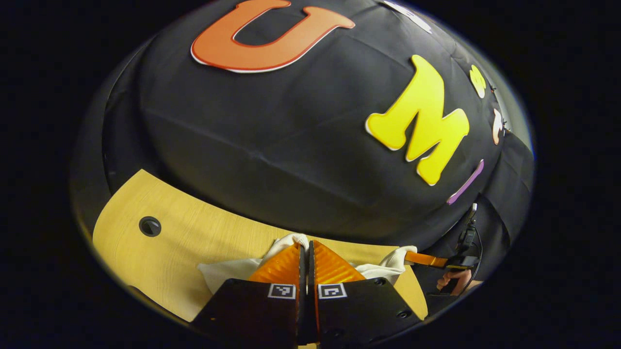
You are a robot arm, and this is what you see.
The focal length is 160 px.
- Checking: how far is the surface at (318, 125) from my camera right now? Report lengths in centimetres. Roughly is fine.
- Estimated at 25 centimetres.
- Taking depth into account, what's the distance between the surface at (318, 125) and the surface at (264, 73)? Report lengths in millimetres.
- I'd say 138 millimetres.
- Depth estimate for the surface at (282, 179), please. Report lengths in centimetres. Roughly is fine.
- The camera is 30 centimetres from the surface at (282, 179).
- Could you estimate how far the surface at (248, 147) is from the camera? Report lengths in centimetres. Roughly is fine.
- That's 26 centimetres.
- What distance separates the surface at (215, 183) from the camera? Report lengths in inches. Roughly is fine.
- 11 inches, roughly.
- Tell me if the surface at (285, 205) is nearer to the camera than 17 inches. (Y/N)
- Y
